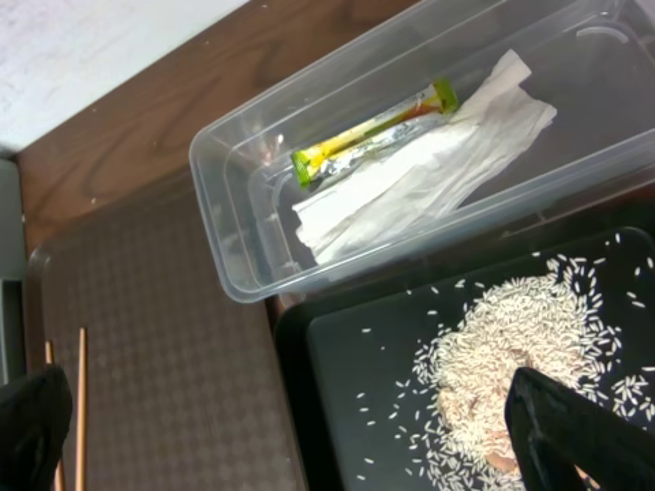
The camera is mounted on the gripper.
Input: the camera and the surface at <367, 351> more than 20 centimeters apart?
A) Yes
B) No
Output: A) Yes
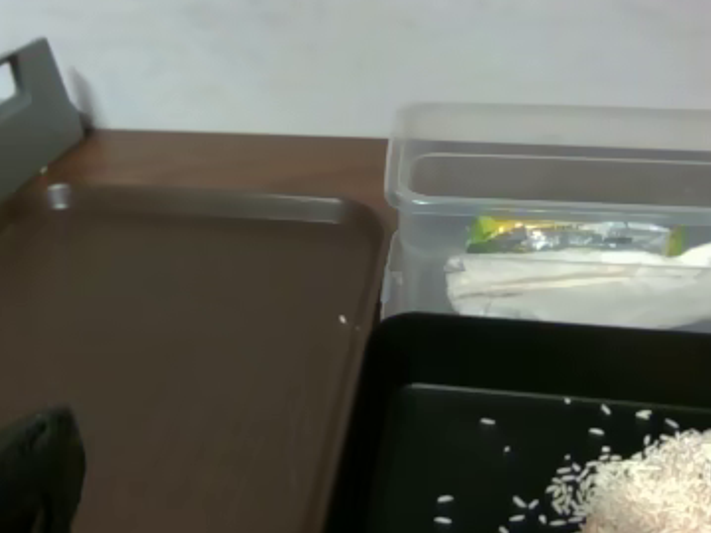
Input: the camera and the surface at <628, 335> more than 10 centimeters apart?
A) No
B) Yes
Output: B) Yes
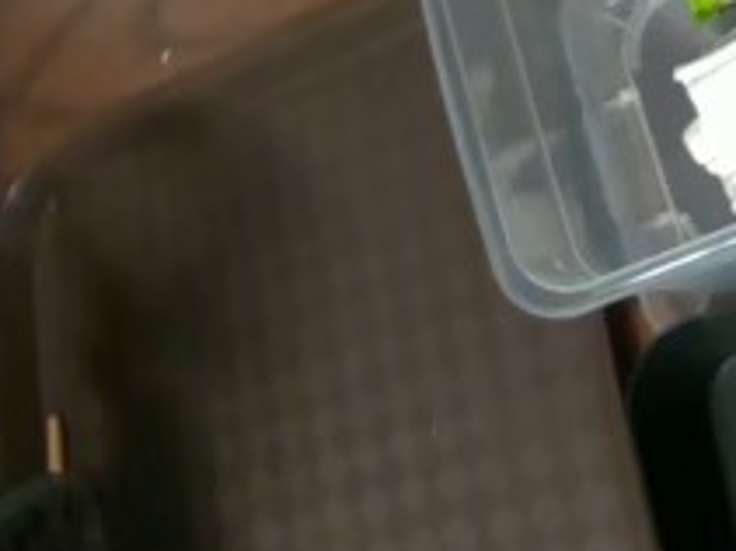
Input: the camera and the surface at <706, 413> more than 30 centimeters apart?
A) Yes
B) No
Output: A) Yes
